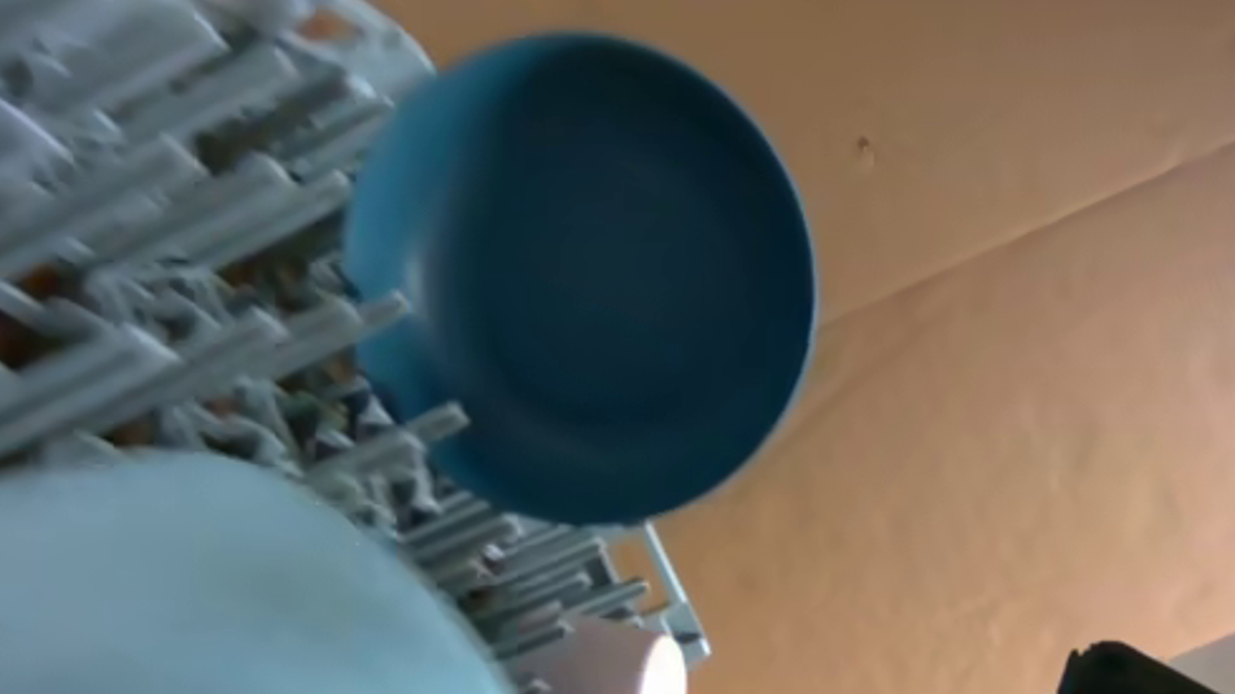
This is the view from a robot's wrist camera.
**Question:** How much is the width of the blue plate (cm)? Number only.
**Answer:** 19.6

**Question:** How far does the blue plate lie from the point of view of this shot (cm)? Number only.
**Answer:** 37.0

